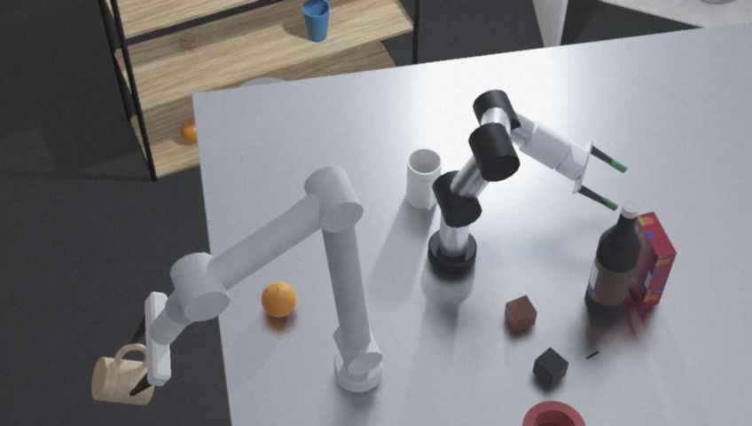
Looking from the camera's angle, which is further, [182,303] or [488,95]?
[488,95]

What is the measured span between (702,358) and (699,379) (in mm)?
47

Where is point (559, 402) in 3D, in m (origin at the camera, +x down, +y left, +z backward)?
(0.337, -0.326, -2.126)

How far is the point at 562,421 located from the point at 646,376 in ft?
0.645

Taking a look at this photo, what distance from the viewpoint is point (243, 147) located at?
2544mm

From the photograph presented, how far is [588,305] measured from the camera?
229.6cm

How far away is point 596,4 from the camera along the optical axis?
4072 mm

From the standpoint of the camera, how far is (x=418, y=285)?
233.4 cm

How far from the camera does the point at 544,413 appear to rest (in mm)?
2121

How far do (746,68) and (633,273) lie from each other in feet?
2.231

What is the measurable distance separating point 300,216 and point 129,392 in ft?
1.403

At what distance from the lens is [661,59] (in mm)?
2707

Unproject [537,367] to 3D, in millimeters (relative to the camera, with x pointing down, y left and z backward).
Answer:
(284, -297, -2191)

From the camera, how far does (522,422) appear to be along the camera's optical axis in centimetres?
210.2

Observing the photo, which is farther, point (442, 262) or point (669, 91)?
point (669, 91)

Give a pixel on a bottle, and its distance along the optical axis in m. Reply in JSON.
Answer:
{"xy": [614, 264], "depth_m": 2.153}

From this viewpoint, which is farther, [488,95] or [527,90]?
[527,90]

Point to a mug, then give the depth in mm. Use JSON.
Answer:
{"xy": [121, 378], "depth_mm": 1908}

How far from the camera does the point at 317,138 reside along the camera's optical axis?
2561mm
